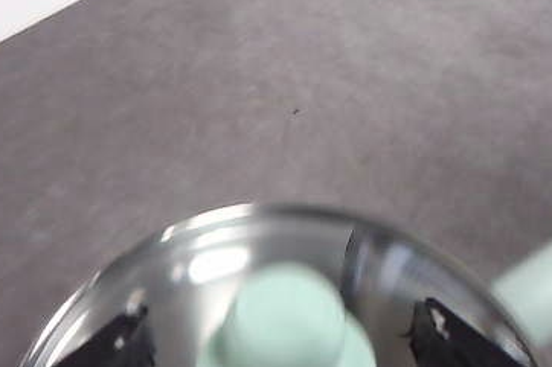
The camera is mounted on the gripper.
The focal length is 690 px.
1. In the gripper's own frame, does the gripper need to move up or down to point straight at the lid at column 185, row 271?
You'd move down.
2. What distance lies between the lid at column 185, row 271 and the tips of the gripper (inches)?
5.4in, roughly.
